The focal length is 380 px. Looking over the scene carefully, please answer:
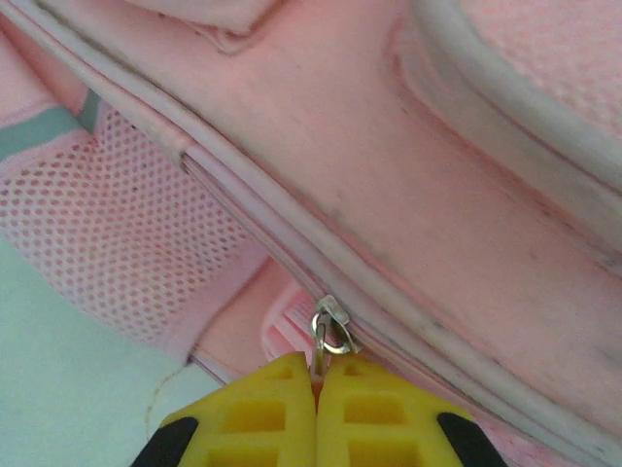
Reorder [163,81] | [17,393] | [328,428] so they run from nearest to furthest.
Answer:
[328,428], [163,81], [17,393]

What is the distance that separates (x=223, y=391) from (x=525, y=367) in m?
0.057

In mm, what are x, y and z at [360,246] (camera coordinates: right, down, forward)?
(9, 3, 74)

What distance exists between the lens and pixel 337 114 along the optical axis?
0.249 feet

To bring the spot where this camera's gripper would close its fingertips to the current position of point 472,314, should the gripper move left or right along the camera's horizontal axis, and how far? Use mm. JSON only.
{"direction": "right", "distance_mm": 29}

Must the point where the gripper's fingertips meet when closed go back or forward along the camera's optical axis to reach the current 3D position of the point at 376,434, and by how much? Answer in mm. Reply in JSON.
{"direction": "back", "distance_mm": 34}

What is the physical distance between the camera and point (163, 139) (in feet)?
0.267

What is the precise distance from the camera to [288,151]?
0.075m

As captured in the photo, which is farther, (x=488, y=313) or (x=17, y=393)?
(x=17, y=393)

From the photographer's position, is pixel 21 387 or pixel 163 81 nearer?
pixel 163 81

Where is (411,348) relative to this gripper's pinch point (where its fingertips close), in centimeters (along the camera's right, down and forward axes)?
(1.8, -1.2, -1.9)

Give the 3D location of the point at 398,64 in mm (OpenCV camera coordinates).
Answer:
(17, -32, 72)

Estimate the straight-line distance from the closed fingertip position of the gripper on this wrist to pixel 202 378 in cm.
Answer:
8.9

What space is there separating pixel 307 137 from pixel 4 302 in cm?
16.7

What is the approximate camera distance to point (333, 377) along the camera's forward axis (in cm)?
7.7

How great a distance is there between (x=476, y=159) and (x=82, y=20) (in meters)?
0.091

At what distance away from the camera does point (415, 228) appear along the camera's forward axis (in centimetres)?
7.4

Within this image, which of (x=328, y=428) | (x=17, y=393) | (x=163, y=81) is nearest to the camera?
(x=328, y=428)

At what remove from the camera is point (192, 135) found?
79 millimetres

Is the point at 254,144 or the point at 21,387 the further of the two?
the point at 21,387

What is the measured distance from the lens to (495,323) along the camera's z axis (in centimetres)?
7.1

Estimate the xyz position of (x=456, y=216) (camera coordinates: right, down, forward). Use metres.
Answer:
(0.028, -0.003, 0.073)

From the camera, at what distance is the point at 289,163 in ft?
0.247

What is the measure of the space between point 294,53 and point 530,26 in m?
0.043

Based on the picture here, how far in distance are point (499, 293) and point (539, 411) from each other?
0.022 m

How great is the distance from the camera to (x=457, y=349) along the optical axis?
0.231 ft

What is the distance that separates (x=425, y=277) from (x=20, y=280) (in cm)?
17.6
